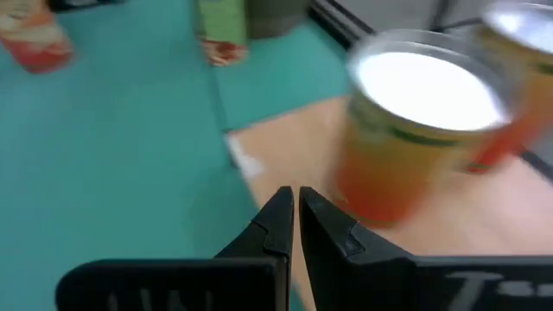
Operator: How long does the can at column 427, row 104 measure from end to end? [centimetres] No need to be exact. Answer in a sentence.
Robot: I make the can at column 427, row 104 about 10 cm.
